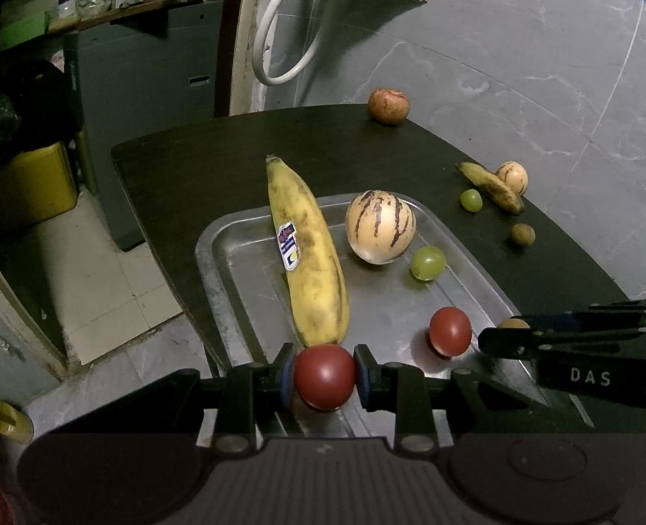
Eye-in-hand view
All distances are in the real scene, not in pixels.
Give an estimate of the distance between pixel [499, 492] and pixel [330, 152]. It comes to 36.3 cm.
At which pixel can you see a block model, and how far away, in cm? The camera can't see the block model from here.
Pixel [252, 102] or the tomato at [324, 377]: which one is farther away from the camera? The more distant is pixel [252, 102].
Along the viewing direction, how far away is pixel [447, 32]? Somewhere near 39.5 cm.
